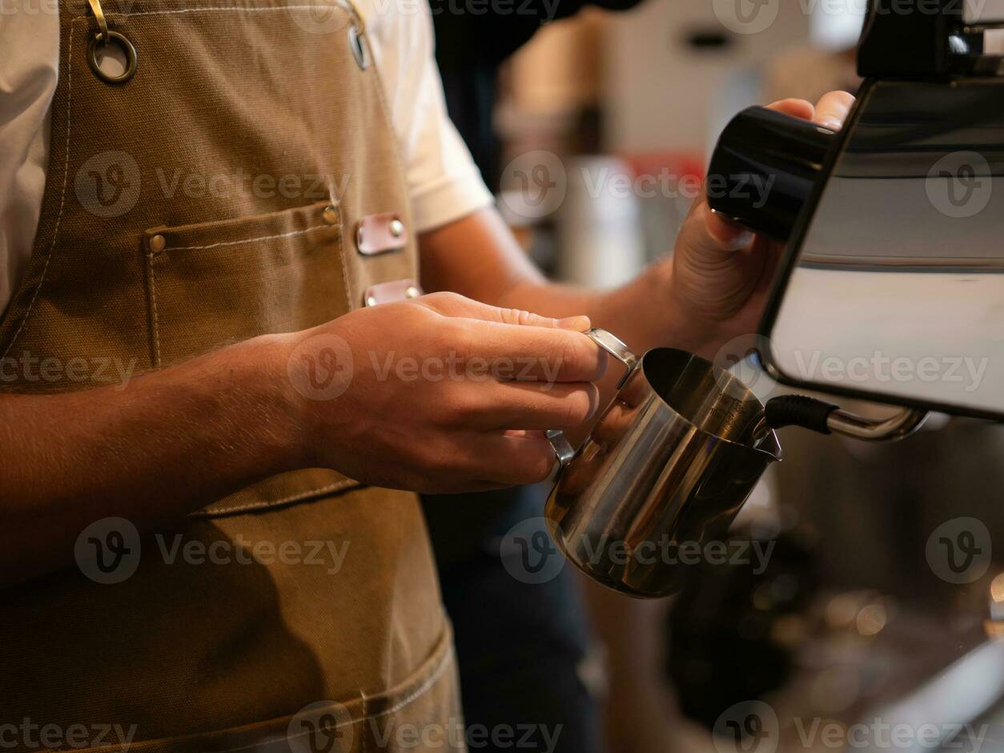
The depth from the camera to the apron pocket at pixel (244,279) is 758 millimeters.
